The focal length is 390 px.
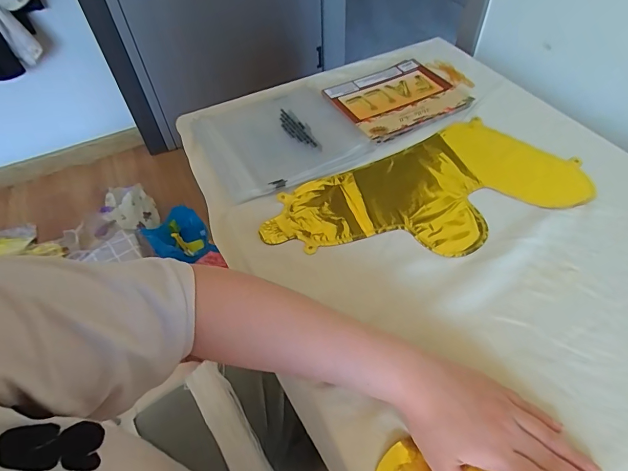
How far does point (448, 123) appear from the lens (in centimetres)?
63.1

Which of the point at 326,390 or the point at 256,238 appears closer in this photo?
the point at 326,390

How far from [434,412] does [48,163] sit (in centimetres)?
197.2

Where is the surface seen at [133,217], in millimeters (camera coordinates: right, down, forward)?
(-603, -61, 1298)

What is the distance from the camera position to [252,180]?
538mm

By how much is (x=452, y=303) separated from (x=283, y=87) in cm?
48.6

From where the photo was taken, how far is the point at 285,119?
0.632 meters

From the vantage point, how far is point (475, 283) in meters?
0.440

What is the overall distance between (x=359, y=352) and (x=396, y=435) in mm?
87

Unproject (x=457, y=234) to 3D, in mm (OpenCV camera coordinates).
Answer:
(179, -2, 485)

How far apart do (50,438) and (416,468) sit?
0.888ft

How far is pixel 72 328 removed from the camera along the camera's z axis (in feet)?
0.875

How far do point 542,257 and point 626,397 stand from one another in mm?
161

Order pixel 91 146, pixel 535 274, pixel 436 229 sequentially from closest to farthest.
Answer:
1. pixel 535 274
2. pixel 436 229
3. pixel 91 146

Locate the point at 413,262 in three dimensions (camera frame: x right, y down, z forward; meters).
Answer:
(0.118, 0.032, 0.461)

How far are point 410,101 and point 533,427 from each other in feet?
1.673

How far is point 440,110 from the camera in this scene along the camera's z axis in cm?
63.6

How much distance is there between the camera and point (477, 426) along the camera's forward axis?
0.321 metres

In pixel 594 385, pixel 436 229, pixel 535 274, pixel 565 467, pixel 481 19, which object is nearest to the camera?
pixel 565 467

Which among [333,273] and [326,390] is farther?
[333,273]

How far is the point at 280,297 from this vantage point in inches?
14.05

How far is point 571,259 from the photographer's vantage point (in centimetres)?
45.6

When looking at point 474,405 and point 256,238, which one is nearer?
point 474,405
